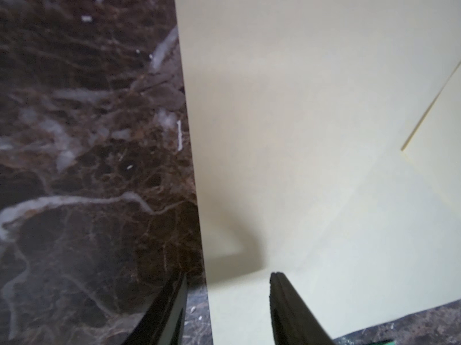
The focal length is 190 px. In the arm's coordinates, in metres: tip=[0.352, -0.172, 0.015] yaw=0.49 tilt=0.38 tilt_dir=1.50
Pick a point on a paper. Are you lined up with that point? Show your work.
Paper: at (455, 149)
Going straight down, the gripper lands at: (225, 274)
Gap right in the picture ≈ 0.142 m
Gap up in the picture ≈ 0.059 m
Picture right, in the arm's axes = (cos(yaw), sin(yaw)) = (cos(0.49), sin(0.49)) = (0.882, 0.471)
Picture up, in the arm's axes = (-sin(yaw), cos(yaw)) = (-0.471, 0.882)
Move = gap right * picture right + gap up * picture up = 0.142 * (0.882, 0.471) + 0.059 * (-0.471, 0.882) = (0.097, 0.119) m
New position = tip + move = (0.352, -0.172) + (0.097, 0.119) = (0.449, -0.053) m
Distance to move = sqrt(0.097^2 + 0.119^2) = 0.154 m
Lined up (within 0.02 m)? 0.154 >= 0.02, so no
